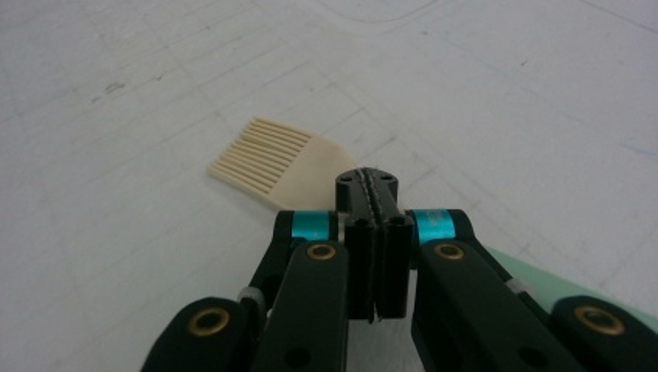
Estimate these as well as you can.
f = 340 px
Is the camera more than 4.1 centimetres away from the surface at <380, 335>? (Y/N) Y
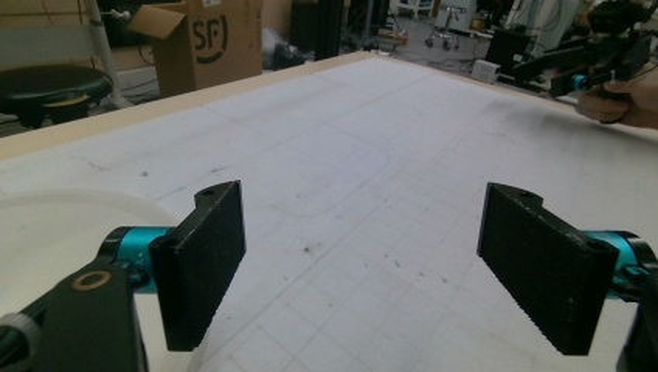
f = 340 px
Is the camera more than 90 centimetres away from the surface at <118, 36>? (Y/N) Y
